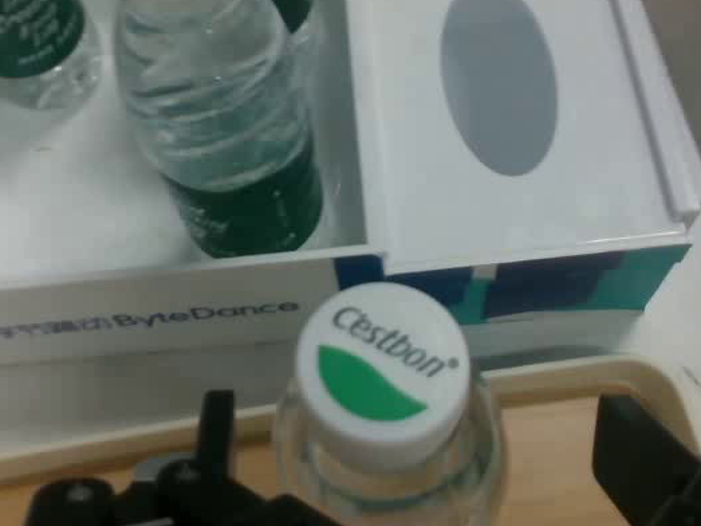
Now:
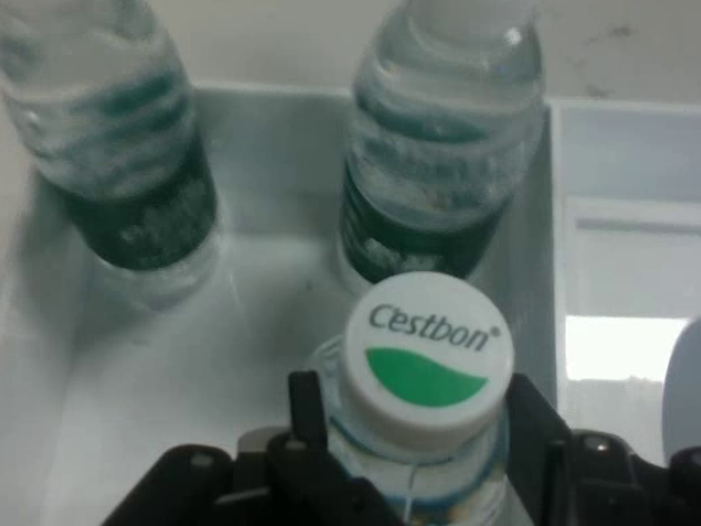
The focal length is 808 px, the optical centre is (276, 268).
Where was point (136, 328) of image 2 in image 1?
[38, 139]
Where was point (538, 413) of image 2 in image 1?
on the gripper
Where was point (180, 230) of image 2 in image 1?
[44, 21]
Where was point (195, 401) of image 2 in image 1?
[94, 185]
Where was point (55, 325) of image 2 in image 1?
out of view
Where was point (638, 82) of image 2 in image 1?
out of view
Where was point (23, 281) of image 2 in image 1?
out of view
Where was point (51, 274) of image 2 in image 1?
out of view
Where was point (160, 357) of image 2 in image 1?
[61, 157]
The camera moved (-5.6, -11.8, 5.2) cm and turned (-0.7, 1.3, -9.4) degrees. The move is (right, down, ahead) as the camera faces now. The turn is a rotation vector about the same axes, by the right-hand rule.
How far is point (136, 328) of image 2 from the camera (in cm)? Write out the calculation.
Match in image 1: (38, 139)
Lens distortion: small
With the camera's turn undone = (38, 139) rotated by (0.7, -1.3, 9.4) degrees = (43, 89)
Shift in y = 89 − 328 = -239 px
Pixels from centre = 89 − 268 = -179 px
Depth = (focal length × move down − pixels from centre × move ahead) ÷ shift = (808 × (-11.8) − (-179) × 5.2) ÷ (-239) = (-9534.4 − (-930.8)) ÷ (-239) = -8603.6 ÷ (-239) = 36.0 cm
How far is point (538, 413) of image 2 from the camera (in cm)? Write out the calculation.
Match in image 1: it moves with the camera, so can't triangulate
Depth ≈ 16.0 cm
